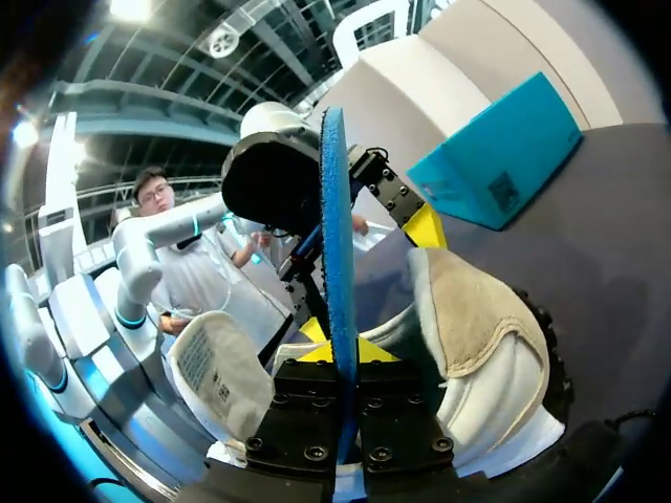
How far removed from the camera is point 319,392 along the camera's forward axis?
6.6 cm

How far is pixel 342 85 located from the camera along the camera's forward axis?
4.585 ft

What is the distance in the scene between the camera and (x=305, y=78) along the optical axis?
15.606ft

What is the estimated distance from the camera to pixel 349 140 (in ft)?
5.550

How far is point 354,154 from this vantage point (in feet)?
0.463

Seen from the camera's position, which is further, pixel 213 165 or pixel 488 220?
pixel 213 165

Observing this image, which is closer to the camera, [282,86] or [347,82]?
[347,82]

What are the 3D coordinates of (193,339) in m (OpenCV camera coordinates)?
(-0.078, 0.040, 0.084)

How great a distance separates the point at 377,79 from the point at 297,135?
162.4 cm

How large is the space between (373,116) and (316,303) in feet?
5.728

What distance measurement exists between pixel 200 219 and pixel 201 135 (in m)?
5.605

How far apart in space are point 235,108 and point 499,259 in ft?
21.760

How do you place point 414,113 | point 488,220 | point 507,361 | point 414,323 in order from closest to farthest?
1. point 507,361
2. point 414,323
3. point 488,220
4. point 414,113

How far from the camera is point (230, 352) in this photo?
11.0cm

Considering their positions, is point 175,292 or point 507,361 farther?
point 175,292

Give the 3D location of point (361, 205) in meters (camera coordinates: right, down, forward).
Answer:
(0.095, -0.446, 1.860)

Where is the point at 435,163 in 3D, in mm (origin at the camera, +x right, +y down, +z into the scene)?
(133, -147, 305)

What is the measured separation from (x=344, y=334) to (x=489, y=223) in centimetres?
29.4

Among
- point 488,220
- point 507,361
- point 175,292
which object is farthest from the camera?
point 175,292

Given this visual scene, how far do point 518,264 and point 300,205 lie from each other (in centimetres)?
22.0

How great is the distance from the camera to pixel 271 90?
4.580 meters

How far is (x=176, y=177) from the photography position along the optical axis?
14.759ft

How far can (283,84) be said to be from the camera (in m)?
4.644
